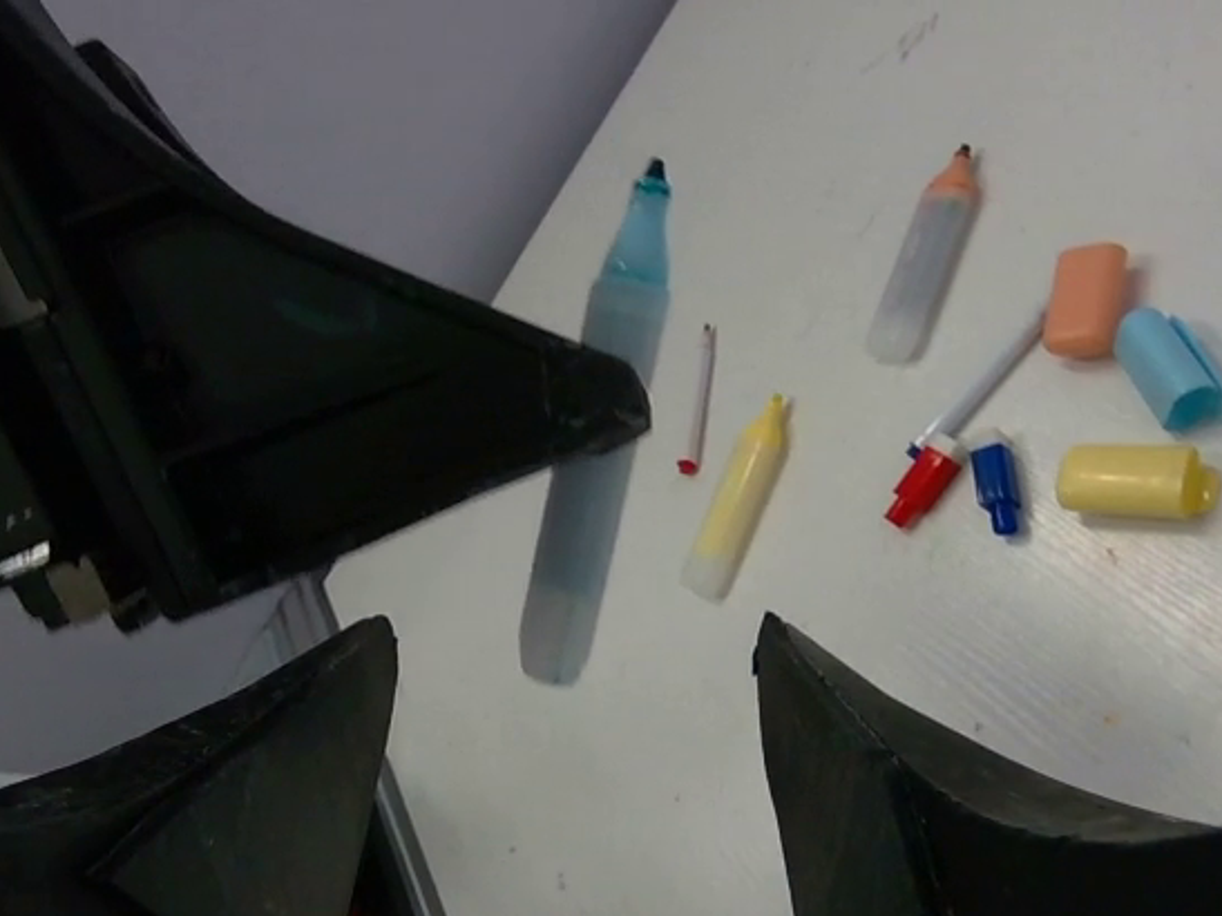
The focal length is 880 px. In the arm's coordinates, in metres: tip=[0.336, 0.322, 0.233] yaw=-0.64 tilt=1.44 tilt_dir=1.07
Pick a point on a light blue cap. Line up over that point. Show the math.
Light blue cap: pixel (1158, 351)
Where the gripper would land: (1073, 821)
Gap right in the image ≈ 0.070 m
Gap up in the image ≈ 0.138 m
Image right, in the arm's axes = (cos(yaw), sin(yaw)) = (cos(-0.64), sin(-0.64)) = (0.802, -0.597)
Image up, in the arm's axes = (-sin(yaw), cos(yaw)) = (0.597, 0.802)
Move = gap right × image right + gap up × image up = 0.070 × (0.802, -0.597) + 0.138 × (0.597, 0.802) = (0.139, 0.069) m
Target = tip + move = (0.336, 0.322) + (0.139, 0.069) = (0.475, 0.391) m
Length of the move = √(0.139² + 0.069²) = 0.155 m
Lined up already (within 0.02 m)? 0.155 ≥ 0.02, so no
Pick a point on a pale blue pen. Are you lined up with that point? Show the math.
Pale blue pen: pixel (626, 307)
Where the gripper would land: (1073, 821)
Gap right in the image ≈ 0.021 m (as if seen from straight overhead; perspective puts the point's pixel left of the landing spot)
Gap up in the image ≈ 0.056 m
Image right, in the arm's axes = (cos(yaw), sin(yaw)) = (cos(-0.64), sin(-0.64)) = (0.802, -0.597)
Image up, in the arm's axes = (-sin(yaw), cos(yaw)) = (0.597, 0.802)
Move = gap right × image right + gap up × image up = 0.021 × (0.802, -0.597) + 0.056 × (0.597, 0.802) = (0.050, 0.032) m
Target = tip + move = (0.336, 0.322) + (0.050, 0.032) = (0.386, 0.354) m
Length of the move = √(0.050² + 0.032²) = 0.059 m
Lined up (within 0.02 m)? 0.059 ≥ 0.02, so no
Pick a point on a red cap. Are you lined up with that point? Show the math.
Red cap: pixel (934, 468)
Where the gripper would land: (1073, 821)
Gap right in the image ≈ -0.015 m
Gap up in the image ≈ 0.136 m
Image right, in the arm's axes = (cos(yaw), sin(yaw)) = (cos(-0.64), sin(-0.64)) = (0.802, -0.597)
Image up, in the arm's axes = (-sin(yaw), cos(yaw)) = (0.597, 0.802)
Move = gap right × image right + gap up × image up = -0.015 × (0.802, -0.597) + 0.136 × (0.597, 0.802) = (0.069, 0.118) m
Target = tip + move = (0.336, 0.322) + (0.069, 0.118) = (0.405, 0.440) m
Length of the move = √(0.069² + 0.118²) = 0.137 m
Lined up (within 0.02 m)? 0.137 ≥ 0.02, so no
